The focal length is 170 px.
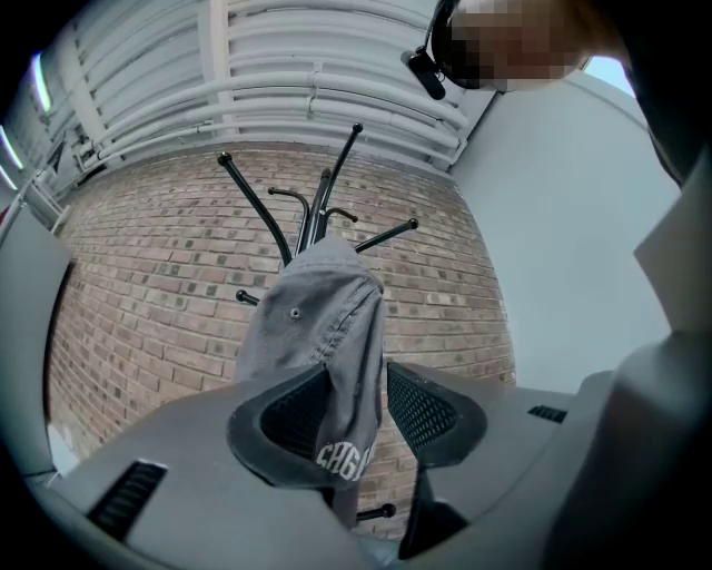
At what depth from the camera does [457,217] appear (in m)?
0.937

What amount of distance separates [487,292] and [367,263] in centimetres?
65.0

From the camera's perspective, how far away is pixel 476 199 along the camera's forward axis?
38.36 inches

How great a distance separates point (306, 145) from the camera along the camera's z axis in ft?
3.087

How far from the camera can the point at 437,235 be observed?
31.75 inches

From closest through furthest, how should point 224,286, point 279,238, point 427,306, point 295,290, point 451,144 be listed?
point 295,290 → point 279,238 → point 224,286 → point 427,306 → point 451,144

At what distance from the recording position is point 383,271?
2.089ft

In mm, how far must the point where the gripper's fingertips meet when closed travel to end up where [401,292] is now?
532

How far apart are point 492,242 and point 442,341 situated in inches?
29.91

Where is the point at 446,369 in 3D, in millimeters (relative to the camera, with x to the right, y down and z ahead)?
(331, 310, 530)

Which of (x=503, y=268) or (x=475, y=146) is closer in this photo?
(x=503, y=268)

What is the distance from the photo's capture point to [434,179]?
109.4 centimetres

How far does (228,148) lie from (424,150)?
1369 mm

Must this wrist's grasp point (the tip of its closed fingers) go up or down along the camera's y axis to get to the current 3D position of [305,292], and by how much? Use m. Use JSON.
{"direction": "up", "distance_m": 0.048}

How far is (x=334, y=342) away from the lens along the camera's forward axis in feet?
0.330

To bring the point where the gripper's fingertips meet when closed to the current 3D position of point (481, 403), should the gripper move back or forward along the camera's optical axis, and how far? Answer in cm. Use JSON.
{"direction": "back", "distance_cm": 6.9}

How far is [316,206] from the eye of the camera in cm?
33.1

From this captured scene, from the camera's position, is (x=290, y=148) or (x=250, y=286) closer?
(x=250, y=286)

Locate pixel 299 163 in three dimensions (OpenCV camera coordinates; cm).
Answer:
(-32.6, -70.7, 82.9)

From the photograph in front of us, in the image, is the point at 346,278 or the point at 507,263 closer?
the point at 346,278

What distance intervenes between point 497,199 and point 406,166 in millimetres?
681

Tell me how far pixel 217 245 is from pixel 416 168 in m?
1.372

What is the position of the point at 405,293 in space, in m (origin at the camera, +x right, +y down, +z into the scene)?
(0.188, 0.035, 0.619)

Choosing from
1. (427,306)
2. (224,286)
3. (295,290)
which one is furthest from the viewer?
(427,306)

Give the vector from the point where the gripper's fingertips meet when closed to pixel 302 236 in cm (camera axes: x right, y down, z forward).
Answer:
(-11.2, -14.6, 20.0)

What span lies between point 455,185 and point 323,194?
136.7 cm

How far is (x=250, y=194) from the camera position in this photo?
0.667ft
